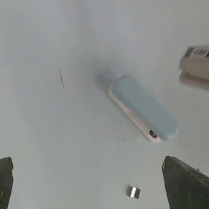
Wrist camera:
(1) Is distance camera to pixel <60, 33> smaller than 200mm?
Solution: no
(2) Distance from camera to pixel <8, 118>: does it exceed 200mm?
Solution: yes
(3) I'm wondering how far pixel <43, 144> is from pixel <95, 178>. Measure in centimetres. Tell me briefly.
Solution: Taking depth into account, pixel <95, 178> and pixel <43, 144> are 8.4cm apart.
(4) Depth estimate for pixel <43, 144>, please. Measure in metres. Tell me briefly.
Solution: The distance between the lens and pixel <43, 144> is 0.355m.
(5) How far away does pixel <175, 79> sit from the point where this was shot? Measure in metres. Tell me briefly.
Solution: The z-distance from the camera to pixel <175, 79> is 0.430m.
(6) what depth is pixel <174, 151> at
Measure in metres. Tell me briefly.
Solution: In camera coordinates, pixel <174, 151> has a depth of 0.414m.
